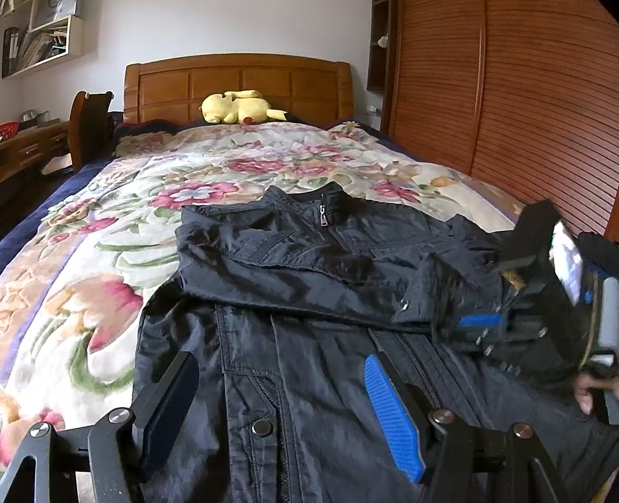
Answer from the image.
If you measured straight from the floral bedspread at (95, 229) to the wooden headboard at (240, 85) with a ruler, what would you get?
a) 245.3 cm
b) 143.9 cm
c) 49.5 cm
d) 84.4 cm
Answer: b)
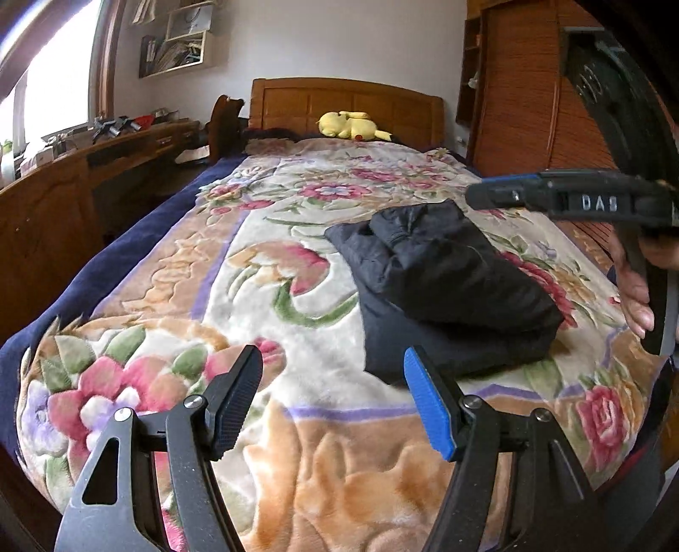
If you measured straight from point (376, 458) to point (192, 327) with a ruler, what would you get?
a) 23.6 cm
b) 49.1 cm
Answer: a)
